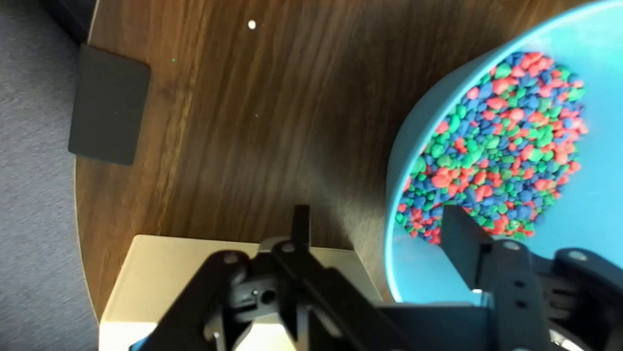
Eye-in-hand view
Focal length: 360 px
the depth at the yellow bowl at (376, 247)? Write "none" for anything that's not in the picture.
none
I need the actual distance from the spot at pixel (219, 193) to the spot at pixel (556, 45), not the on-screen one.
0.192 meters.
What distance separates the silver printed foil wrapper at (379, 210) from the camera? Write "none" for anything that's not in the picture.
none
